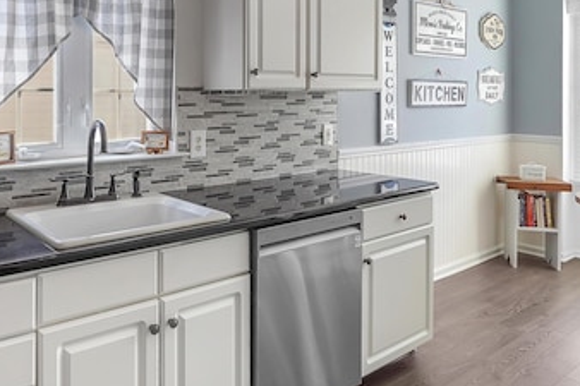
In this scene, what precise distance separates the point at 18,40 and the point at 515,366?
279cm

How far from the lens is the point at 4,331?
1413 millimetres

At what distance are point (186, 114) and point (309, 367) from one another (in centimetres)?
122

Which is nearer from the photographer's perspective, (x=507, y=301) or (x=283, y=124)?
(x=283, y=124)

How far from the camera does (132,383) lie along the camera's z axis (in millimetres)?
1710

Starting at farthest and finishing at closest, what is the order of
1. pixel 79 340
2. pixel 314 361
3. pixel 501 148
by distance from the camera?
pixel 501 148 > pixel 314 361 > pixel 79 340

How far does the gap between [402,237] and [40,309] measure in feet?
5.74

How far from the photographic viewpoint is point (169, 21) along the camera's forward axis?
2.48 m

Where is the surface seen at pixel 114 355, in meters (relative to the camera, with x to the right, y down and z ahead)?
(-0.53, 0.49, 1.66)

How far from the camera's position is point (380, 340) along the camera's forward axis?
2.71m

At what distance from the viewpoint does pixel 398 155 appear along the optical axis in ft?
13.3

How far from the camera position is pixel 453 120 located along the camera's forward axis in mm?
4613

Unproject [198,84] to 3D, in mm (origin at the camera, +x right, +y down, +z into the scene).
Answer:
(-433, -504, 2623)

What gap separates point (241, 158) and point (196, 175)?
0.29 m

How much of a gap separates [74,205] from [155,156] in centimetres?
47

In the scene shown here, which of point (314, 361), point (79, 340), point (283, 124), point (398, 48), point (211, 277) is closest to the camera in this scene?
point (79, 340)

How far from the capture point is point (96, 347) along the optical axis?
1.61 meters

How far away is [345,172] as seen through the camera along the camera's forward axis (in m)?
3.27

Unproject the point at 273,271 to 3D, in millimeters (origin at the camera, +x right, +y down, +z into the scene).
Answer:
(-66, 290, 2105)

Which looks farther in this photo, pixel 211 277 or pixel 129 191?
pixel 129 191

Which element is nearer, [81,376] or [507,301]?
[81,376]

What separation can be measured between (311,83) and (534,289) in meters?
2.64

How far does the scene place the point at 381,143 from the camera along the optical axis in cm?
391
